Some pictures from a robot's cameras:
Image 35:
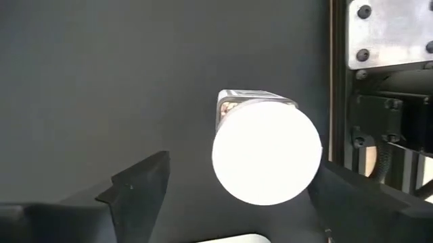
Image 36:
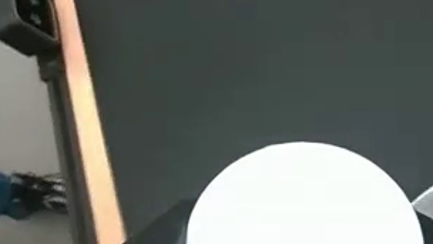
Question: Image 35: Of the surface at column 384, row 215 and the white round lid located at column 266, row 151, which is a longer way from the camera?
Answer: The white round lid located at column 266, row 151

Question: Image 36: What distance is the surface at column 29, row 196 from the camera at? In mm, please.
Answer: 1243 millimeters

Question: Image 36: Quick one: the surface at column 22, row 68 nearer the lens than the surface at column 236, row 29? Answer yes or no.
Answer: No

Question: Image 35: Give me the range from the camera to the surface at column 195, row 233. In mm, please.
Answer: 224 millimeters

